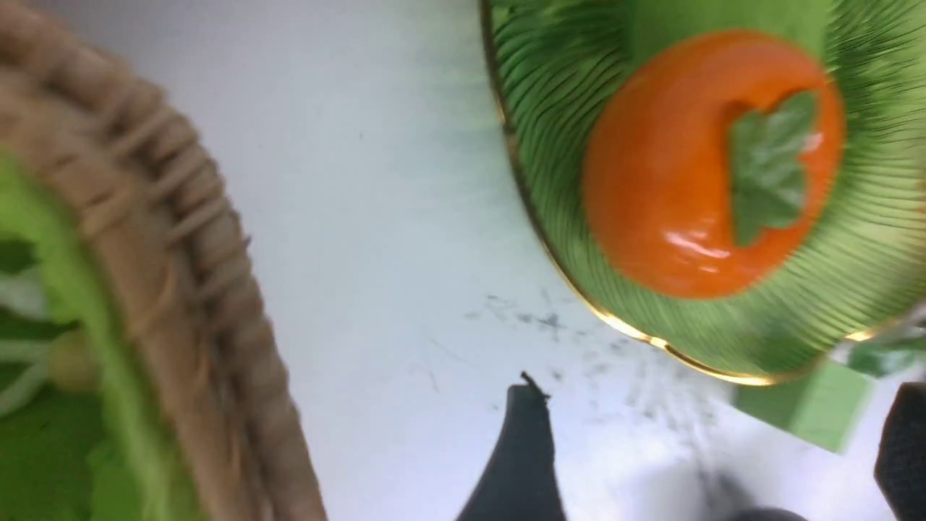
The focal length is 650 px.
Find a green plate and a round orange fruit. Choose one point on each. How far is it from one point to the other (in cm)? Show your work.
Green plate: pixel (754, 337), depth ≈ 26.5 cm
Round orange fruit: pixel (657, 181), depth ≈ 18.1 cm
Difference across the image ≈ 8.2 cm
Depth difference = 26.5 - 18.1 = 8.4 cm
Straight-line distance = √(difference across the image² + depth difference²) = √(8.2² + 8.4²) = 11.7 cm
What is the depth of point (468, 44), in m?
0.23
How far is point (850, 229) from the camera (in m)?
0.28
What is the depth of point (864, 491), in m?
0.36
